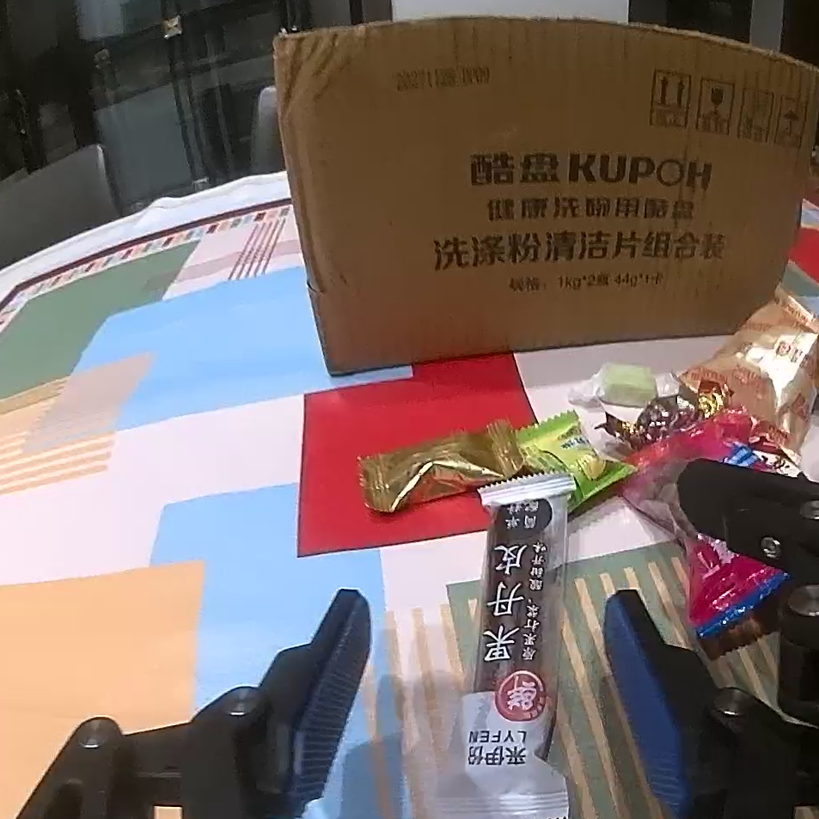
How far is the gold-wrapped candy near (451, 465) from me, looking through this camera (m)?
Approximately 0.185 m.

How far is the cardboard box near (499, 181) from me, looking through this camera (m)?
Approximately 0.178 m.

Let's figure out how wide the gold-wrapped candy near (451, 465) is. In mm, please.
Roughly 21 mm.

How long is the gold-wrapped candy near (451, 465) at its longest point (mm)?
around 58 mm

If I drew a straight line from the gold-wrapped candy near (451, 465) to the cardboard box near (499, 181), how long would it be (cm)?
About 10.8 cm.

